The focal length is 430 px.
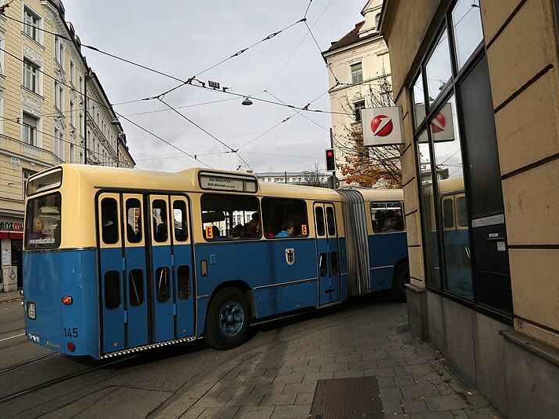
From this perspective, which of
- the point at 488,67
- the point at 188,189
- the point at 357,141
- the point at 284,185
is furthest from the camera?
the point at 357,141

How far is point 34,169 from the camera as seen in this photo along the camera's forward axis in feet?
82.1

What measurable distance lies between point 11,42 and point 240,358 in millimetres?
24223

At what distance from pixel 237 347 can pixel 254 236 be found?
6.71 feet

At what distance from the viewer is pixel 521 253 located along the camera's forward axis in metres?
3.31

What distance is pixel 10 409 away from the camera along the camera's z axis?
16.6 ft

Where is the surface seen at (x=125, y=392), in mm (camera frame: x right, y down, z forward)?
(-1994, 2373, 5641)

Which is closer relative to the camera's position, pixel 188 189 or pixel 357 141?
pixel 188 189

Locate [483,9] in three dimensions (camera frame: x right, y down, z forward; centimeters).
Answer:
(178, -175, 375)

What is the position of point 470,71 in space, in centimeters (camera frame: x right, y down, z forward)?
(193, -140, 434)

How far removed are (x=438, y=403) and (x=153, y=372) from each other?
4.18 m

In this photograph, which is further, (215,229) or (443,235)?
(215,229)

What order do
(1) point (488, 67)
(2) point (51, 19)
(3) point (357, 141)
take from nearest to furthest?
(1) point (488, 67), (3) point (357, 141), (2) point (51, 19)

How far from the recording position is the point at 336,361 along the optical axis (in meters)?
6.13

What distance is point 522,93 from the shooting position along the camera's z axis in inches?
125

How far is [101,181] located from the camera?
6.27 metres

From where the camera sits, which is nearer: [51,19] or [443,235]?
[443,235]

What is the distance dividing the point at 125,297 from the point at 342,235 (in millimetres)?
5648

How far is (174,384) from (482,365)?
12.8 ft

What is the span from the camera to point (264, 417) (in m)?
4.33

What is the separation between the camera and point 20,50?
24108mm

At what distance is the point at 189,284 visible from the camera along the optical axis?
7.00 metres

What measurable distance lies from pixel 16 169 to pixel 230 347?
21.4 metres
